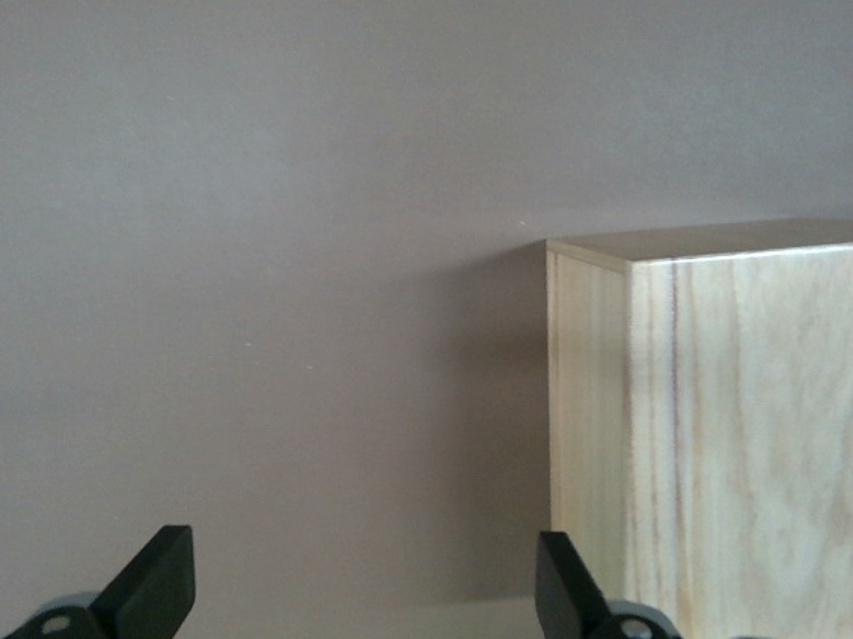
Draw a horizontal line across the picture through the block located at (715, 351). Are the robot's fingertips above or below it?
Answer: The robot's fingertips appear below the block located at (715, 351) in the picture.
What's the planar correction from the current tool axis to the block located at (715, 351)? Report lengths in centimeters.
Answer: The sideways and vertical offset from the gripper's axis to the block located at (715, 351) is 22.1 cm to the right and 3.7 cm up.
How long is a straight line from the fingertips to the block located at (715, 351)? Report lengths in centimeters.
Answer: The distance separating the block located at (715, 351) from the fingertips is 32.2 cm.
